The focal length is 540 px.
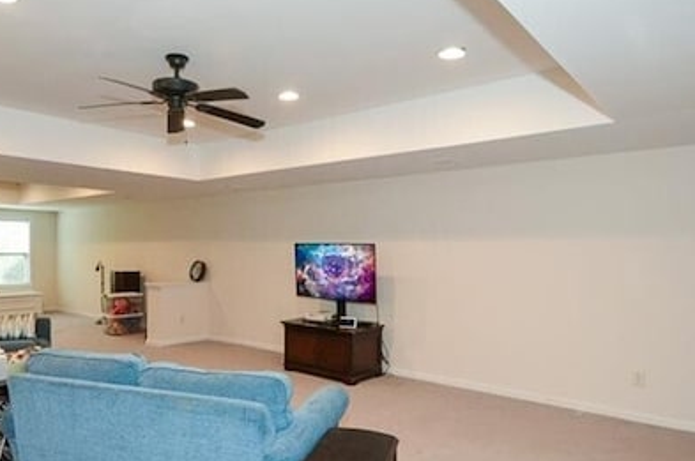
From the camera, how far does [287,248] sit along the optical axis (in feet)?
22.7

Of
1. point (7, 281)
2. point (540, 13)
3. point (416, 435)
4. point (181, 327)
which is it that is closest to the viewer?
point (540, 13)

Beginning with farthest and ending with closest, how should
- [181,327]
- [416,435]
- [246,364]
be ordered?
[181,327] > [246,364] > [416,435]

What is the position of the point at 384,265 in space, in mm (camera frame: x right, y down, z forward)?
(384, 405, 6010)

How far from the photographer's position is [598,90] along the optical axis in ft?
10.2

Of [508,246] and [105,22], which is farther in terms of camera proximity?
[508,246]

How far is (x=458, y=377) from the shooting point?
17.9 ft

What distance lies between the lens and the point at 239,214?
24.5 feet

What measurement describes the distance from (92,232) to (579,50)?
9.65 metres

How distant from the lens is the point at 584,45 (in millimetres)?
2478

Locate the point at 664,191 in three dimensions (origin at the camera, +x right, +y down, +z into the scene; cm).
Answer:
(243, -28, 457)

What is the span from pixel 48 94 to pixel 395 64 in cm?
265

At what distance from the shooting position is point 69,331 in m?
8.43

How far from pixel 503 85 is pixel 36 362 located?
3.56 meters

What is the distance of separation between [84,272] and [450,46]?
927 centimetres

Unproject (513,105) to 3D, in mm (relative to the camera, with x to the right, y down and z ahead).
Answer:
(1157, -875, 4113)

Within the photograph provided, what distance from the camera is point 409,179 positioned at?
5.90 meters

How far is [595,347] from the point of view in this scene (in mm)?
4787

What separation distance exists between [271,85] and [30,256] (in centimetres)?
924

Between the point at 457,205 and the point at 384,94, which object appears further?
the point at 457,205

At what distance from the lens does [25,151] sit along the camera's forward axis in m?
4.54

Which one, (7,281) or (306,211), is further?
(7,281)

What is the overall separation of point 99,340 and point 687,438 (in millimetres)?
7238
